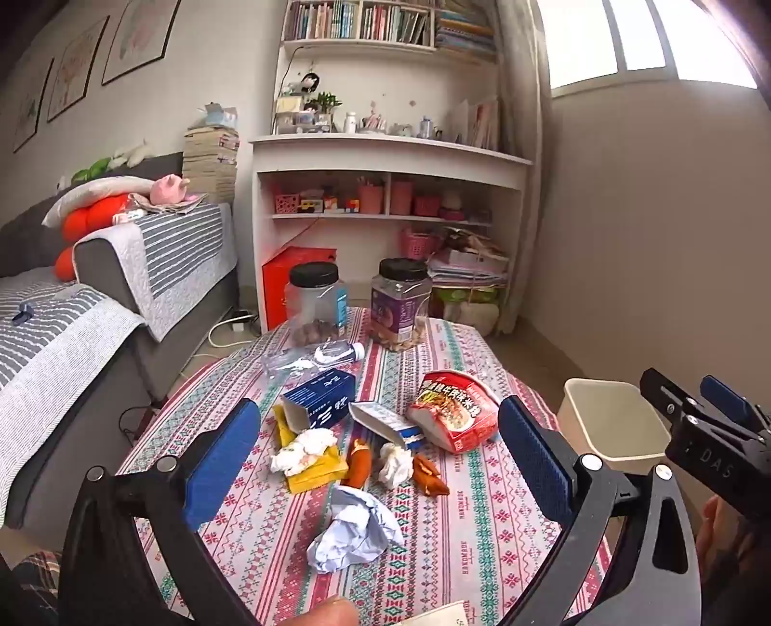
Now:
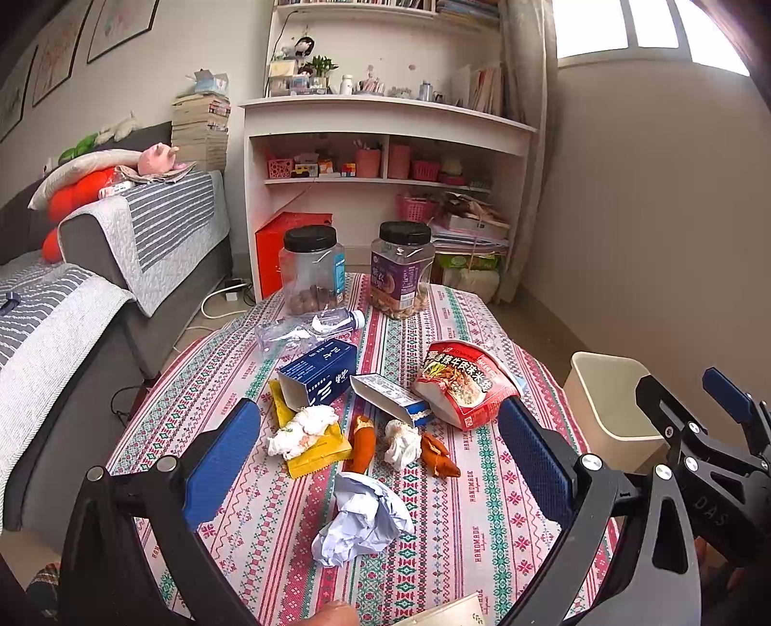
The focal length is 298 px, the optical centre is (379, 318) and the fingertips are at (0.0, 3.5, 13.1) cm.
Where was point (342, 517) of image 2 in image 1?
[336, 525]
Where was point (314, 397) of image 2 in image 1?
[314, 420]
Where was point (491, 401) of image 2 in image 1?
[480, 426]
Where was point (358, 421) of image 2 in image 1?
[355, 444]
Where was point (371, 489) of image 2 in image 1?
[363, 501]
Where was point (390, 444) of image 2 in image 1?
[383, 465]
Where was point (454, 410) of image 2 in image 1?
[444, 434]
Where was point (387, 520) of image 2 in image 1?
[377, 530]
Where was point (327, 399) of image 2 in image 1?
[327, 423]
